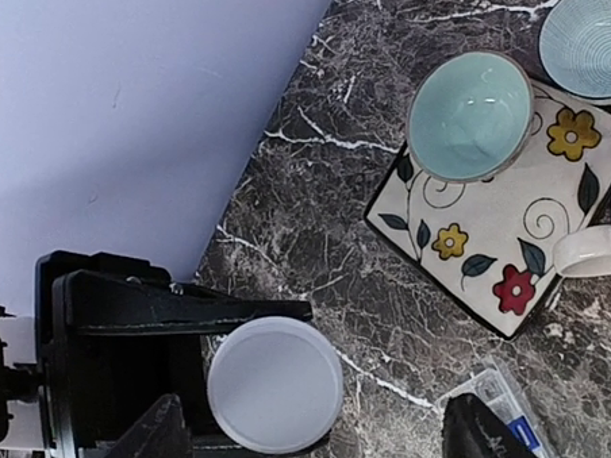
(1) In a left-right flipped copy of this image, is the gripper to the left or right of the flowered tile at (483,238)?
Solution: right
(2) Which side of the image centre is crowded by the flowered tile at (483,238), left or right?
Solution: right
